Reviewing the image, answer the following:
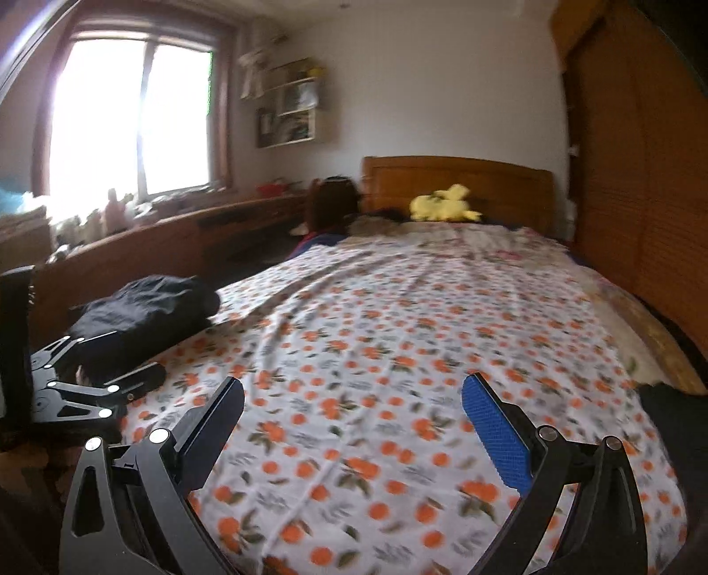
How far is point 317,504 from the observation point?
0.746ft

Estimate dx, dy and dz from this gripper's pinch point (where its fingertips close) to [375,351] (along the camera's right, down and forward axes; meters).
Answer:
(0.042, 0.064, 0.396)

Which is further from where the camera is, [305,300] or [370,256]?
[370,256]

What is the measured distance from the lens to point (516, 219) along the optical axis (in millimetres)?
1660

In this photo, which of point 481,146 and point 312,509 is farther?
point 481,146

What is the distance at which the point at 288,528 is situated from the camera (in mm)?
195

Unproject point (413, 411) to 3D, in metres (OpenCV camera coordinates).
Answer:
(0.087, 0.160, 0.364)

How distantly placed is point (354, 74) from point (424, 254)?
1.824 meters

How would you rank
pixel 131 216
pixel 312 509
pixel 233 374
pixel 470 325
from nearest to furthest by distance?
pixel 312 509 < pixel 233 374 < pixel 470 325 < pixel 131 216

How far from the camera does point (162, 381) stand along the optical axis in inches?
6.07

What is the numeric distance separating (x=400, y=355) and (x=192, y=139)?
2.105 m

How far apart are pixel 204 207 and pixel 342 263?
1285mm

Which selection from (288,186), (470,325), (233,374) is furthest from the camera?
(288,186)

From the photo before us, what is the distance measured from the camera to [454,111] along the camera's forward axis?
63.92 inches

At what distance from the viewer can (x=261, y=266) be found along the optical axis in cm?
156.2

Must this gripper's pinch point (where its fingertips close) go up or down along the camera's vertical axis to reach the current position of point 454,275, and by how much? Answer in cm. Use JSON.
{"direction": "up", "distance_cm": 12.7}

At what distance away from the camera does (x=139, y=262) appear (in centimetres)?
92.9

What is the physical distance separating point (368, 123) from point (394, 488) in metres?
2.339

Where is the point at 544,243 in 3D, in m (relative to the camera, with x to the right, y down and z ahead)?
(1.160, -0.345, 1.339)

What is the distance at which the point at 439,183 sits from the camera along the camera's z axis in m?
1.815

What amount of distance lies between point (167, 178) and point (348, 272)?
1553 millimetres

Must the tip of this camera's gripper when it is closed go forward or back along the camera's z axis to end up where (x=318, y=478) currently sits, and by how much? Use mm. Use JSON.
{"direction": "forward", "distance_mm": 132}

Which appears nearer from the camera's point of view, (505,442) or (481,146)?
(505,442)

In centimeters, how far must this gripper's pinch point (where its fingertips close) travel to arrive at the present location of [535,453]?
8.9

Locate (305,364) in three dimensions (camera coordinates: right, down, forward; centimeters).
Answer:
(-8.9, 11.6, 48.3)

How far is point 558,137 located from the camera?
1.370 metres

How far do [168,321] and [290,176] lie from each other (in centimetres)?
220.4
